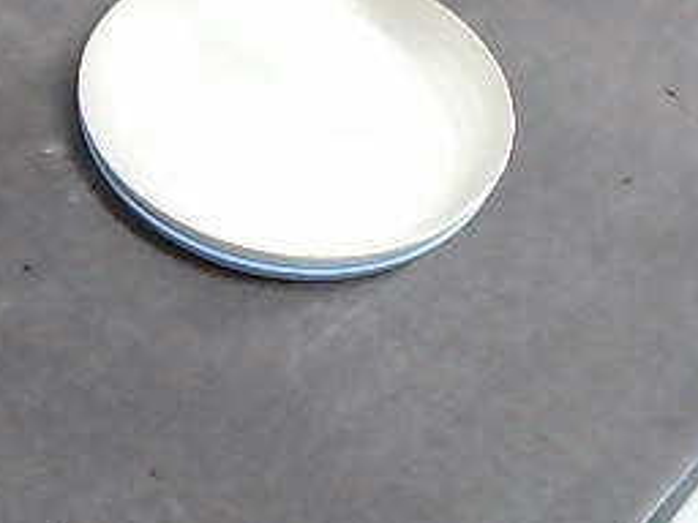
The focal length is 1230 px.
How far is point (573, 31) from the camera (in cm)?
67.7
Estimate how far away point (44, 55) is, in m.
0.61
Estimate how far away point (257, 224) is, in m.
0.55
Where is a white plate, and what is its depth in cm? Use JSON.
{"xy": [295, 107], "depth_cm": 60.0}
